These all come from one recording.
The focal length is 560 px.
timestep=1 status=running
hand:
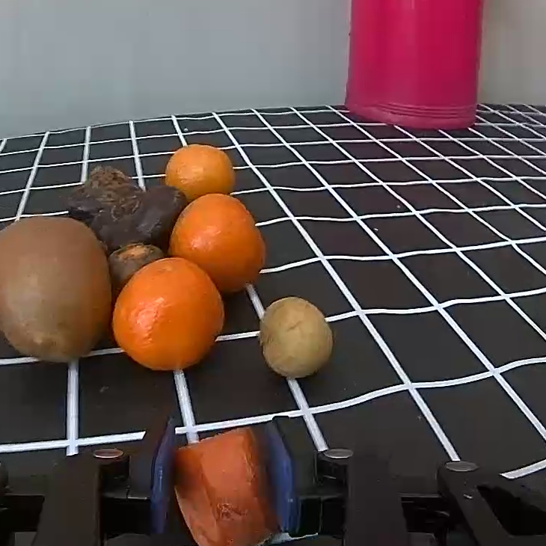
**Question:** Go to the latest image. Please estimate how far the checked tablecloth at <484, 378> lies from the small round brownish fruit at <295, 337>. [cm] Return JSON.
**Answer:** {"answer_cm": 7.9}

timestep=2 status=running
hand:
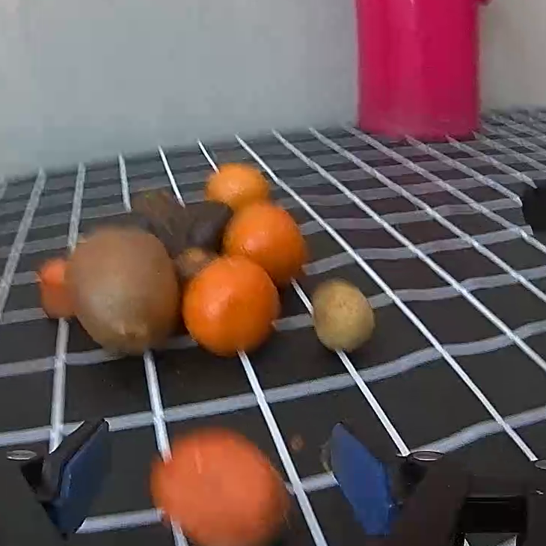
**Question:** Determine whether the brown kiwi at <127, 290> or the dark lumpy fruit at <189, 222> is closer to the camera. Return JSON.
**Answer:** {"answer": "brown kiwi"}

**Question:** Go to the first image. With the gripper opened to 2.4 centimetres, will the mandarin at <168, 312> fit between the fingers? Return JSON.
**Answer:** {"answer": false}

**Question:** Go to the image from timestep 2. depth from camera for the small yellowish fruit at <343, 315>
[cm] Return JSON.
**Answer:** {"answer_cm": 22.1}

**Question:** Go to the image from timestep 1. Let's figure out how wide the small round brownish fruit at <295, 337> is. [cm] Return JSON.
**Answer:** {"answer_cm": 2.6}

